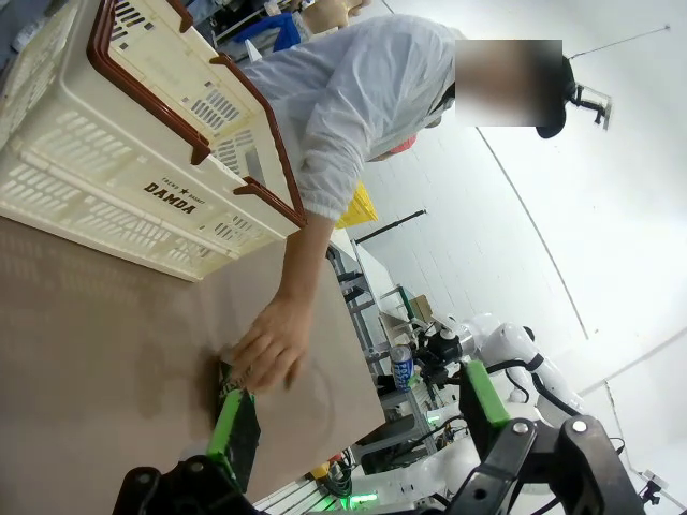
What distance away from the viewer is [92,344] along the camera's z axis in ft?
1.14

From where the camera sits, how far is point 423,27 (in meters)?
0.80

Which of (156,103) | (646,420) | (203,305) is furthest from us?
(646,420)

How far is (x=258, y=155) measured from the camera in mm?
593

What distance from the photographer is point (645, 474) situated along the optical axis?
2.71 metres

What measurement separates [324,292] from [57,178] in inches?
36.56

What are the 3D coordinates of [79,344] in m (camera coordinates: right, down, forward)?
(-0.274, 0.083, 0.329)

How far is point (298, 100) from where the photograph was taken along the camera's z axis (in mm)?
850

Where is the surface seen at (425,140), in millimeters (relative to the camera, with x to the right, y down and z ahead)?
(1034, -1619, 4843)

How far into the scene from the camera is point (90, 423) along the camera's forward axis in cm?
29.9

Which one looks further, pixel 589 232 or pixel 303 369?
pixel 589 232

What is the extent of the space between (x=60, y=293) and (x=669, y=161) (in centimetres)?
527.2

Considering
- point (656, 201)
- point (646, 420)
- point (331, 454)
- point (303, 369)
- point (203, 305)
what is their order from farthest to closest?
point (656, 201) → point (646, 420) → point (303, 369) → point (331, 454) → point (203, 305)

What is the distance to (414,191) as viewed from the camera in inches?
189.31

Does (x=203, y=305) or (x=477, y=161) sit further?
(x=477, y=161)

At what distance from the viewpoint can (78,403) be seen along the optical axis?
29.6cm

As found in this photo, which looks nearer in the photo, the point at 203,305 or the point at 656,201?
the point at 203,305

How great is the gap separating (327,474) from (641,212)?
447.1cm

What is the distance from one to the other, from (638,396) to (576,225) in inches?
82.23

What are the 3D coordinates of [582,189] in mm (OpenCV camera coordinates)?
(2754, -871, 3916)

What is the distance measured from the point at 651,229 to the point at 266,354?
4672 millimetres

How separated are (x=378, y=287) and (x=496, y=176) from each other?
228.0cm

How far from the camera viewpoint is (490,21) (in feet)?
14.22
